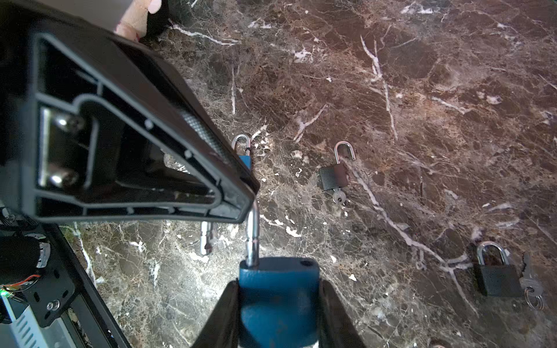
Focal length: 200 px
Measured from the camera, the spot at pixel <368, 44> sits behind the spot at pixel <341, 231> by 55 mm.
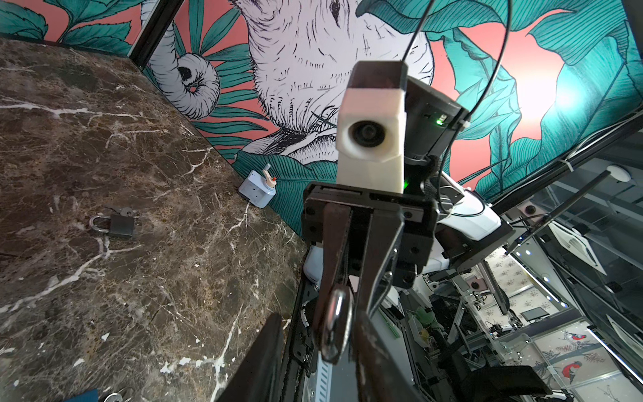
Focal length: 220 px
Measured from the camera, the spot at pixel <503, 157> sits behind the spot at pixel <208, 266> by 226 mm.
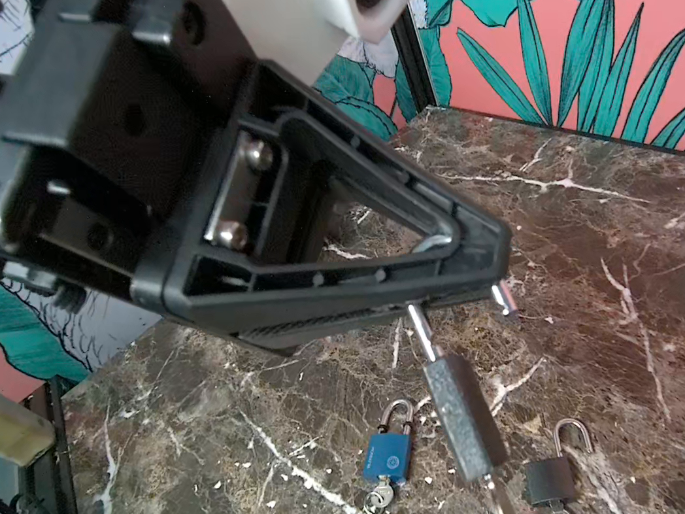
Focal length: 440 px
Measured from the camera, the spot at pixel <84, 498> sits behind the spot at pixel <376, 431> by 117 mm.
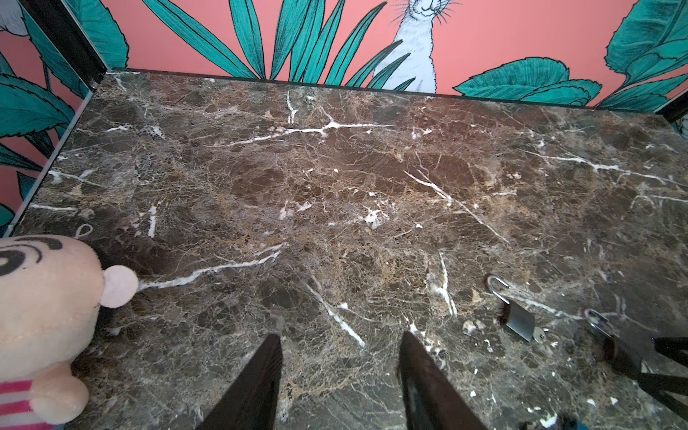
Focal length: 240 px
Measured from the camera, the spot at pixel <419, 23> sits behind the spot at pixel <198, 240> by 118 mm.
